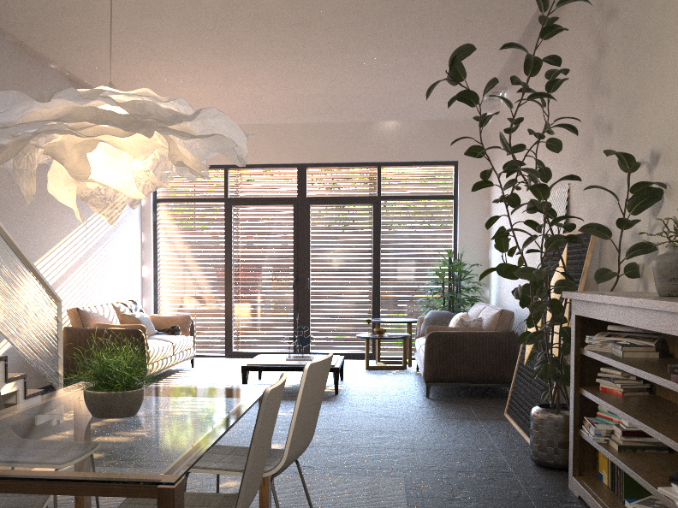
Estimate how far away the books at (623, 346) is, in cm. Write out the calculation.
Edges: (585, 346), (656, 347)
Real span ≈ 39.1 cm
Span in the image = √((656 − 585)² + (347 − 346)²) = 71 px
Focal length ≈ 760 px
Depth = focal length × real span ÷ span in the image = 760 × 39.1 ÷ 71 = 418.5 cm
